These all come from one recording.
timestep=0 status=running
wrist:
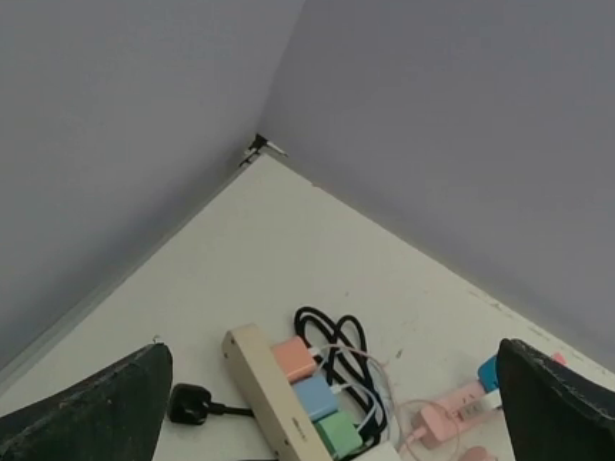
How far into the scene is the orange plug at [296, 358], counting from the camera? Estimated at 571 millimetres.
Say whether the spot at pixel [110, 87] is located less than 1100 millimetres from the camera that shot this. yes
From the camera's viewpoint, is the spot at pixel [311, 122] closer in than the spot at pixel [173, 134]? no
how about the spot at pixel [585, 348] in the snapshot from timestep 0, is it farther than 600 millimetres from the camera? yes
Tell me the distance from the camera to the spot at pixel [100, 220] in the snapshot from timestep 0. The camera is 581 millimetres from the spot at pixel [100, 220] in the snapshot from timestep 0.
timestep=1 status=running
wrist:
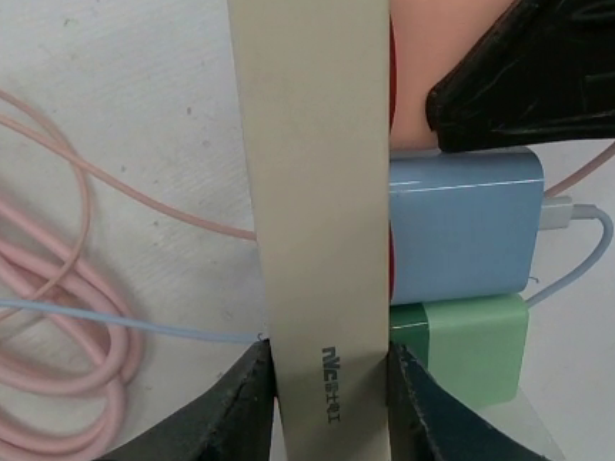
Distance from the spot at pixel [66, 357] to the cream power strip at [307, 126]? 202 millimetres or so.
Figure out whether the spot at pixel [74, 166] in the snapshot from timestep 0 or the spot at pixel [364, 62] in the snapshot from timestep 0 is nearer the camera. I'd say the spot at pixel [74, 166] in the snapshot from timestep 0.
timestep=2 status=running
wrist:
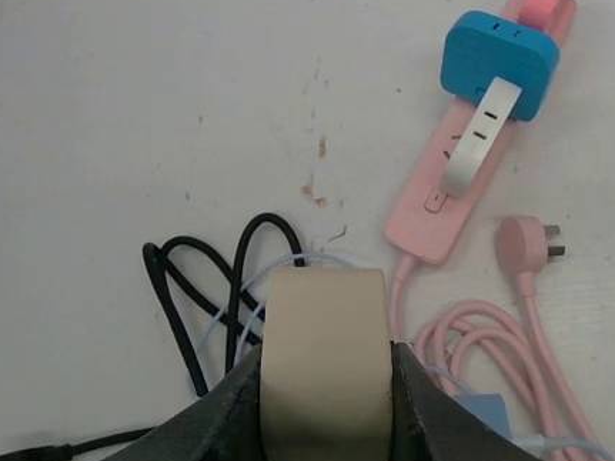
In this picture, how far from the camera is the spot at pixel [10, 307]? Around 444 millimetres.
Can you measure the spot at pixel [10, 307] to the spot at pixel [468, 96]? It's about 370 millimetres.
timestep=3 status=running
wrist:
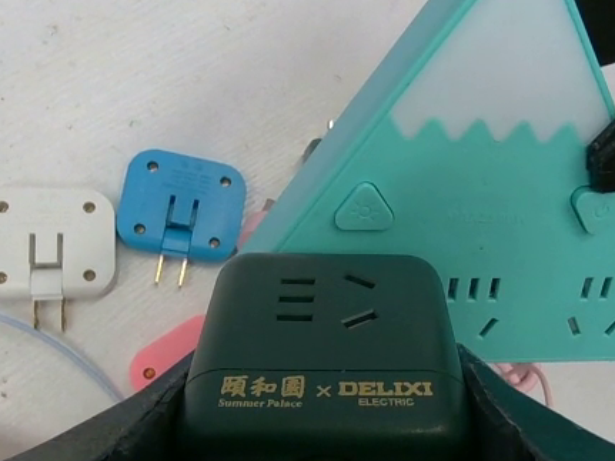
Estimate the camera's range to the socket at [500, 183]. The camera is 140 millimetres from the socket at [500, 183].
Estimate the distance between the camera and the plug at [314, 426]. The depth is 95 millimetres.
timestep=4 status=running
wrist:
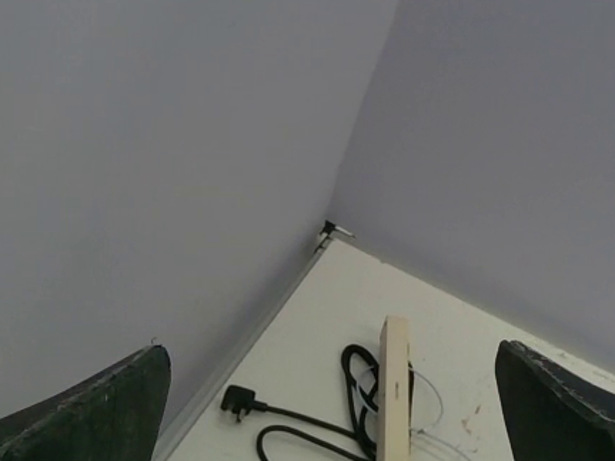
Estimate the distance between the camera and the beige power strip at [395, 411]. Close to 627 millimetres.
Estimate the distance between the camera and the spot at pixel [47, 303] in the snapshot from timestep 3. It's about 299 millimetres away.
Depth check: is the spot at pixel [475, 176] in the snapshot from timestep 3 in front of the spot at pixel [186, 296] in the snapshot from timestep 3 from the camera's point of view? yes
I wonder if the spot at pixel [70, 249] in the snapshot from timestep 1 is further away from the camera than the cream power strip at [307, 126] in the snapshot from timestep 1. yes
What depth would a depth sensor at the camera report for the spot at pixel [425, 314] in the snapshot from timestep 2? Depth: 353 millimetres.
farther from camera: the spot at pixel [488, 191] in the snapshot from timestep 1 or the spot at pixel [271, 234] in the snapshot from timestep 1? That's the spot at pixel [488, 191] in the snapshot from timestep 1.
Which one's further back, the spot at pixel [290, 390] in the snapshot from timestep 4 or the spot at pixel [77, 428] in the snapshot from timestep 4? That's the spot at pixel [290, 390] in the snapshot from timestep 4.
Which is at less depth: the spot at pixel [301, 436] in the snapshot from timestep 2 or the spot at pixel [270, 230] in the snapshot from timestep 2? The nearer one is the spot at pixel [301, 436] in the snapshot from timestep 2.
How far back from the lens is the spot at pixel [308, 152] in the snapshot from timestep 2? About 409 millimetres from the camera.
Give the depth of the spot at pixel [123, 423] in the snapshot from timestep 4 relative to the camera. Its depth is about 119 millimetres.
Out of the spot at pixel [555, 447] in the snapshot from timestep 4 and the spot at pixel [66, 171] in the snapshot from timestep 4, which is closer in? The spot at pixel [555, 447] in the snapshot from timestep 4 is nearer.
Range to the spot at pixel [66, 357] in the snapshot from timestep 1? The spot at pixel [66, 357] in the snapshot from timestep 1 sits about 259 millimetres away.
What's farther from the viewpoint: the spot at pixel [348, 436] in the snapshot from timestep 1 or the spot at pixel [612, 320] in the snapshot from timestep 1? The spot at pixel [612, 320] in the snapshot from timestep 1, by depth.
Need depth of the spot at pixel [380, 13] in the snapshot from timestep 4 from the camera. 716 millimetres from the camera.
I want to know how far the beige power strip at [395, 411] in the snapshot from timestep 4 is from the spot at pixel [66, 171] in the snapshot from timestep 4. It comes to 449 millimetres.
